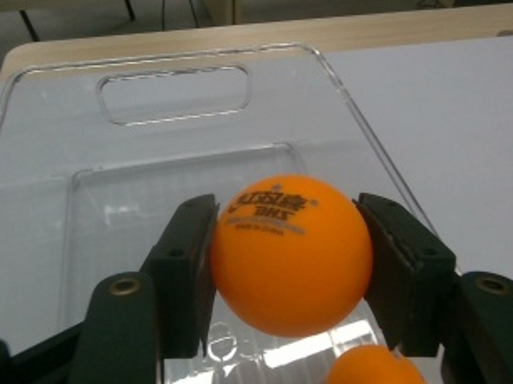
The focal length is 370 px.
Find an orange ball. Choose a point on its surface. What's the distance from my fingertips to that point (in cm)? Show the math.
Where the fingertips would meet: at (282, 225), depth ~ 11.4 cm
Orange ball: at (373, 376), depth ~ 13.4 cm
Ahead = object depth - fingertip depth = 13.4 - 11.4 = 2.0 cm
Right of the fingertips ~ 3.5 cm
Down from the fingertips ~ 5.7 cm
Distance = sqrt(ahead**2 + right**2 + down**2) = sqrt(2.0**2 + 3.5**2 + 5.7**2) = 7.0 cm
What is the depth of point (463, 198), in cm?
24.3
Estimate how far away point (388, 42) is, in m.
0.399
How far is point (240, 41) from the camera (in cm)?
38.5
